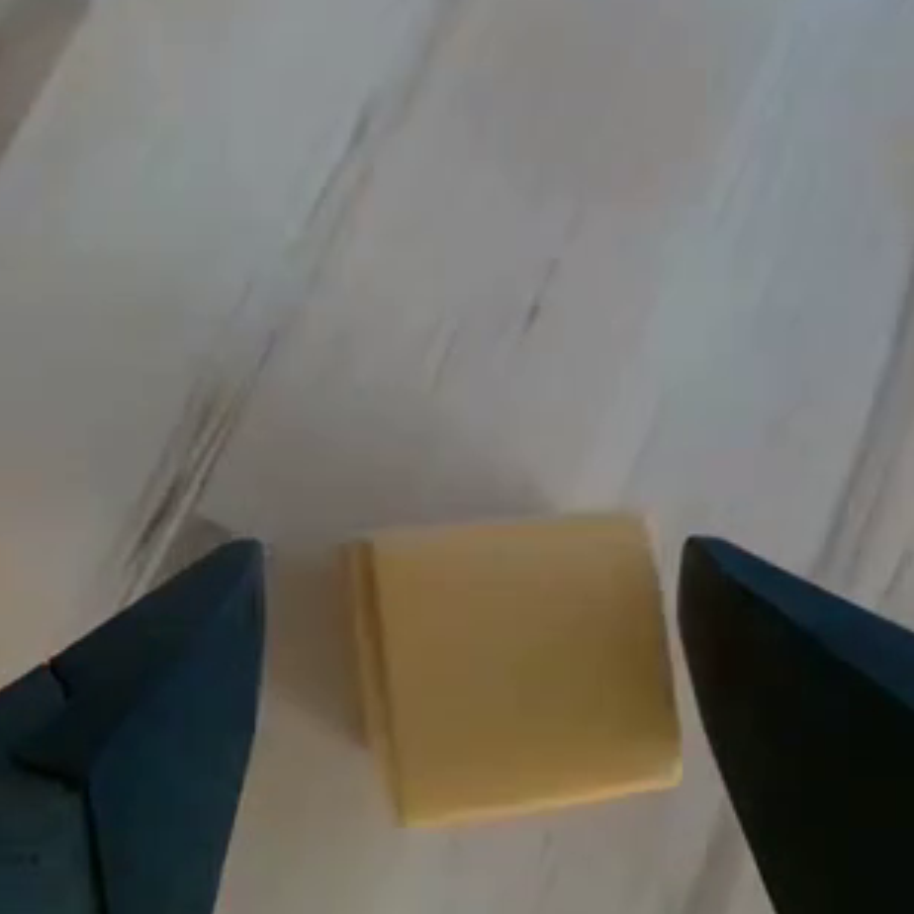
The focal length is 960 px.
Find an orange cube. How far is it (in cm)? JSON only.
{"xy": [514, 657], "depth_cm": 10.2}
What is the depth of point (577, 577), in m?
0.10
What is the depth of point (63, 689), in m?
0.07
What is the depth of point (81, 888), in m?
0.06
